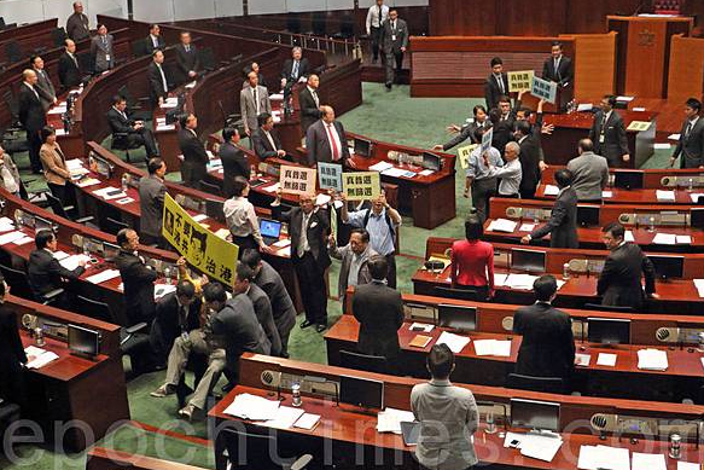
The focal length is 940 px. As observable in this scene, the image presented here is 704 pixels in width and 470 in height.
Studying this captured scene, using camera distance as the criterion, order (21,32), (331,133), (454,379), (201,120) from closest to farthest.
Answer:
(454,379), (331,133), (201,120), (21,32)

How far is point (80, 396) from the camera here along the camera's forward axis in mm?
7451

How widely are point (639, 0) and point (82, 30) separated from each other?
415 inches

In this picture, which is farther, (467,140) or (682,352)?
(467,140)

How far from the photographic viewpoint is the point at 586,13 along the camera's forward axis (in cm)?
1705

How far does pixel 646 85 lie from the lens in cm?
1626

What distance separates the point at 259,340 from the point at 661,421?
9.96 ft

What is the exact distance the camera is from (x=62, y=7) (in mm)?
20819

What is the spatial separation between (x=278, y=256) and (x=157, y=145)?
211 inches

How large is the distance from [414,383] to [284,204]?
172 inches

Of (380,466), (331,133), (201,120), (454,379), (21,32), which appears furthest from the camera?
(21,32)

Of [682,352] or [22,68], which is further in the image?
[22,68]

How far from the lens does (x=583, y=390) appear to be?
7.40 m

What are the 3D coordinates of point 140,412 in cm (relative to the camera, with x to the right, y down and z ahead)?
(-182, 153, 811)

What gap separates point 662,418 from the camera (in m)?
6.10

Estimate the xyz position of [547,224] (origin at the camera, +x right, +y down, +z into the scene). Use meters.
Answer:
(1.91, -0.11, 9.17)

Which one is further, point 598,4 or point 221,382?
point 598,4

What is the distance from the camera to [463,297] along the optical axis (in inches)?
327

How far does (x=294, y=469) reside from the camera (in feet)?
20.4

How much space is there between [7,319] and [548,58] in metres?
10.9

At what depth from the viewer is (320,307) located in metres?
9.47

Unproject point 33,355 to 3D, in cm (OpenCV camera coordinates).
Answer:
(-259, 98, 764)

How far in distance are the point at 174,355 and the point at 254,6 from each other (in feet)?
51.9
